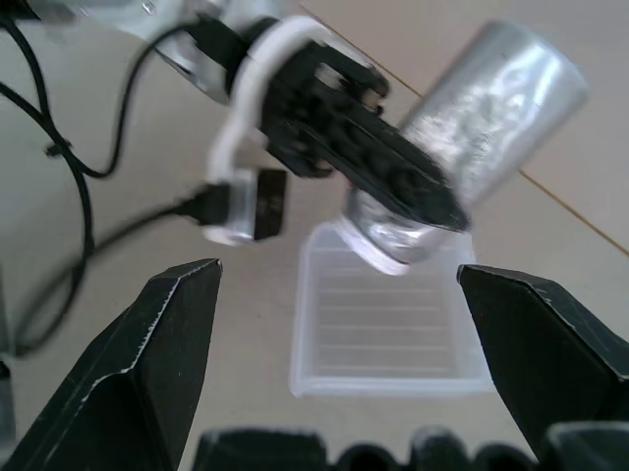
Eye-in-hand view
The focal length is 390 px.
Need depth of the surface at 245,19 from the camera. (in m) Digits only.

0.179

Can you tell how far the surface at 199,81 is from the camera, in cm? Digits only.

20.0

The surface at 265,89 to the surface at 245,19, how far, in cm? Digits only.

4.0

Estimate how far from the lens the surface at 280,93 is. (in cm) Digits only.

16.7

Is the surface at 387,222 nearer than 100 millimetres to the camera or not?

no

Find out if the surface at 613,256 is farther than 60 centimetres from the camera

no

